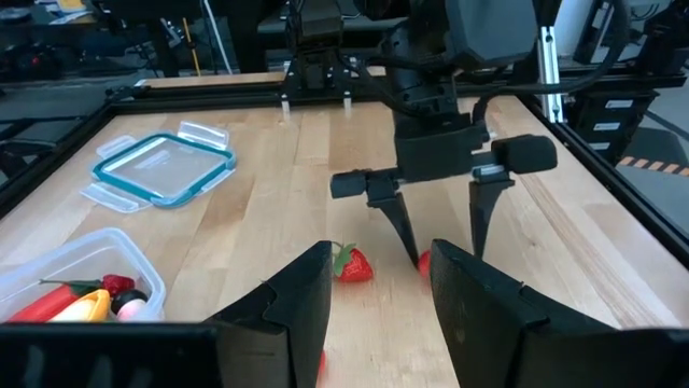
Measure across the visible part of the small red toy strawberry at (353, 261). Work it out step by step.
Real size ≈ 3.4 cm
Opposite edges: (353, 244), (353, 281)
Apparent size = 281 - 244 = 37 px
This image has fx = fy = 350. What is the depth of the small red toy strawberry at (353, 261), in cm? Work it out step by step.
Distance = focal length · real size / apparent size = 350 · 3.4 / 37 = 32.2 cm
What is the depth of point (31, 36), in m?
1.61
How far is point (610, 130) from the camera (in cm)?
64.0
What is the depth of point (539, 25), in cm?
54.4
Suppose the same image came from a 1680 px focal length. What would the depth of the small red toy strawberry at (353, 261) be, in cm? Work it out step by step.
Distance = focal length · real size / apparent size = 1680 · 3.4 / 37 = 154.4 cm
